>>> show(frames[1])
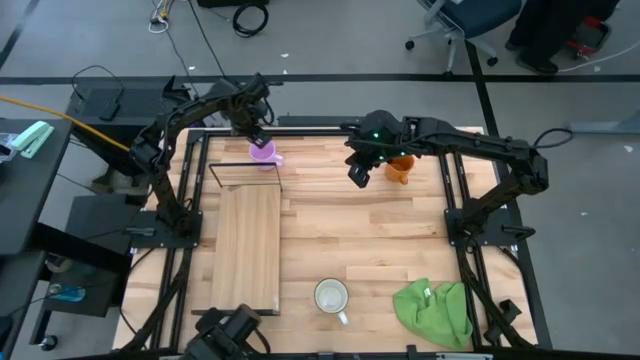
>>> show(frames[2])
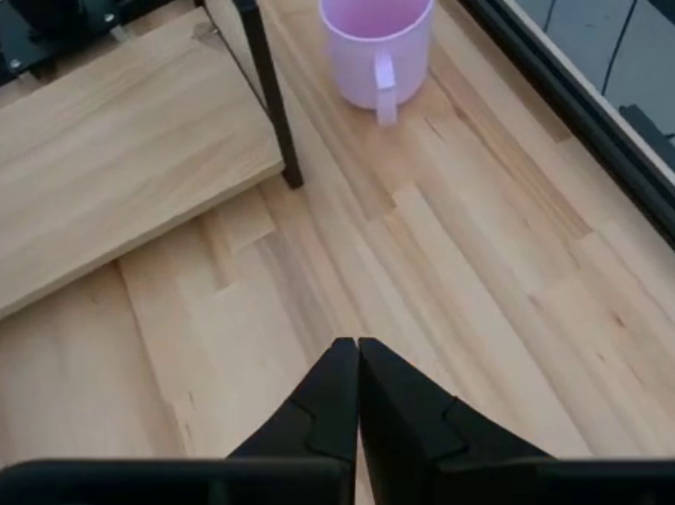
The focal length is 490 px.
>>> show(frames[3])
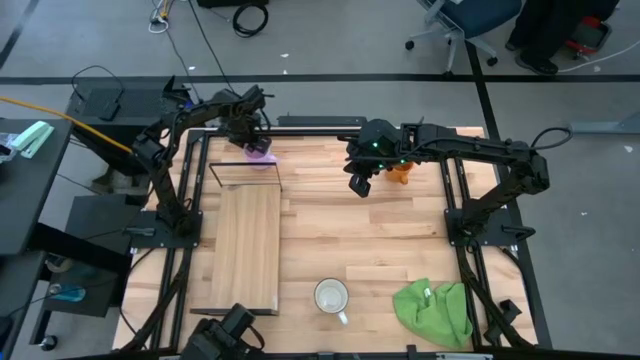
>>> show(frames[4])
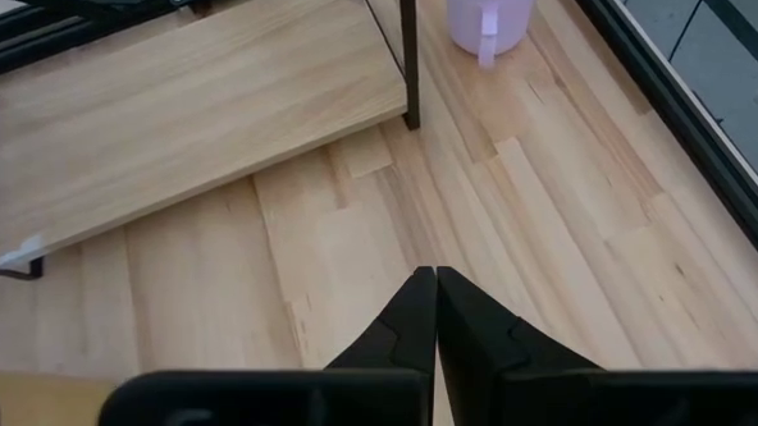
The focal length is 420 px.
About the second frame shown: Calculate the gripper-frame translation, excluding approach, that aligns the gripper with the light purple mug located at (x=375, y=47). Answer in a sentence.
To point right at the light purple mug located at (x=375, y=47), I need to shift 3.3cm to the right and 8.6cm up.
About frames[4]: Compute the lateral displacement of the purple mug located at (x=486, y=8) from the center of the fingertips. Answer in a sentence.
The lateral move that lines the hand up with the purple mug located at (x=486, y=8) is 6.4cm to the right.
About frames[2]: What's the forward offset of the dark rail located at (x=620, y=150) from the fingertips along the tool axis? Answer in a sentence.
Depth-wise, along the approach, the dark rail located at (x=620, y=150) lies in front of the fingers by 28.7cm.
